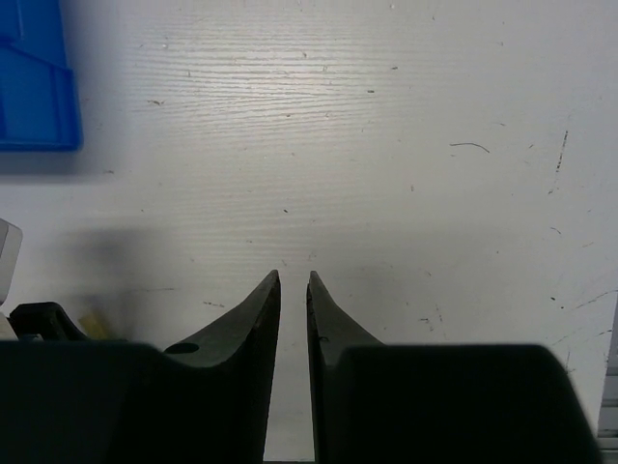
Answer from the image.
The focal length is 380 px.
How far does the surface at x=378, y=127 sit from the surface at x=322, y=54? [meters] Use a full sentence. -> Going straight from the surface at x=322, y=54 to the surface at x=378, y=127 covers 0.062 m.
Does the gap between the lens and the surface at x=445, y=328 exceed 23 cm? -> Yes.
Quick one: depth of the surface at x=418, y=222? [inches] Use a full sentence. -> The distance between the lens and the surface at x=418, y=222 is 10.9 in.
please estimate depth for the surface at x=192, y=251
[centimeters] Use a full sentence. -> The camera sees the surface at x=192, y=251 at a depth of 28.6 cm.
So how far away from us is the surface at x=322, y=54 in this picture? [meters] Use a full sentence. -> Along the camera's viewing axis, the surface at x=322, y=54 is 0.256 m out.
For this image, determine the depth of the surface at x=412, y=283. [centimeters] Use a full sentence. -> Relative to the camera, the surface at x=412, y=283 sits at a depth of 28.7 cm.
